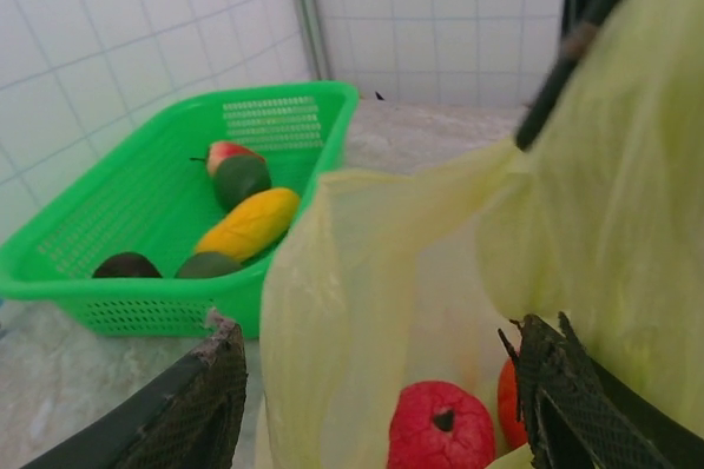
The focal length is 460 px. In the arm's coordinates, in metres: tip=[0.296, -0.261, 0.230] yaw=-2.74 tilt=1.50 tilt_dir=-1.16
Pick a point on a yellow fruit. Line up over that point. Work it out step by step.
Yellow fruit: pixel (248, 224)
Spot straight below the gripper: below the picture
Gap right in the picture: about -0.151 m
Gap up in the picture: about 0.298 m
Picture right, in the arm's axes = (cos(yaw), sin(yaw)) = (cos(-2.74), sin(-2.74)) = (-0.920, -0.391)
Picture up, in the arm's axes = (-sin(yaw), cos(yaw)) = (0.391, -0.920)
Move = gap right * picture right + gap up * picture up = -0.151 * (-0.920, -0.391) + 0.298 * (0.391, -0.920) = (0.255, -0.215) m
Goal = tip + move = (0.296, -0.261) + (0.255, -0.215) = (0.551, -0.476) m
Length of the move = sqrt(0.255^2 + (-0.215)^2) = 0.334 m
Lined up before the move (within 0.02 m)? 0.334 >= 0.02, so no
